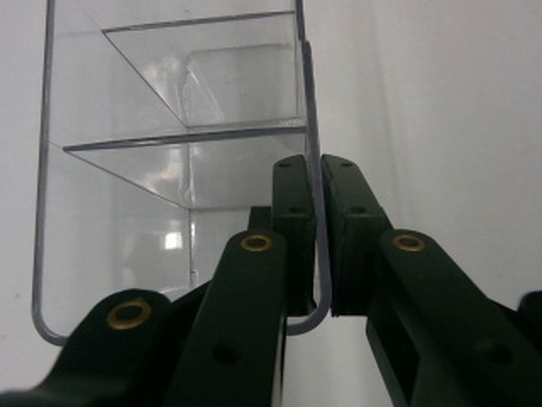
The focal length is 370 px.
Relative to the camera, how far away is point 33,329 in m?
0.186

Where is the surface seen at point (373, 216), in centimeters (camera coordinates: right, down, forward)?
(2.3, 0.3, 8.1)

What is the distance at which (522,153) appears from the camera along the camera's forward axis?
0.170m

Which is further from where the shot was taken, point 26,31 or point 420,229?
point 26,31

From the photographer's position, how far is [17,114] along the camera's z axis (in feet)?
0.667

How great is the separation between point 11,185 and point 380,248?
202 mm

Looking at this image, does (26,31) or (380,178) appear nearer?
(380,178)

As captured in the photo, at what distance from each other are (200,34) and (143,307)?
172 millimetres

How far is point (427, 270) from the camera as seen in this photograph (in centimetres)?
6.8

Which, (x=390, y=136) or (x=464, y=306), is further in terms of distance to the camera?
(x=390, y=136)

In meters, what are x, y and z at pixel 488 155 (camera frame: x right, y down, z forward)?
(0.105, -0.023, 0.172)

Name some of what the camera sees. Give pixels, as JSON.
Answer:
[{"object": "holder", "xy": [173, 168]}]

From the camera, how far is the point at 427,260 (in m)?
0.070

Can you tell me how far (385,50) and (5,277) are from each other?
225mm

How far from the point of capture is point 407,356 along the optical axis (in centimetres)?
6.8

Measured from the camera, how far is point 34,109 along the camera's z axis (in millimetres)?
203

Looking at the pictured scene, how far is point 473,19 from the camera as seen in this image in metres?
0.183

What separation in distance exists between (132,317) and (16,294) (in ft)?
0.550
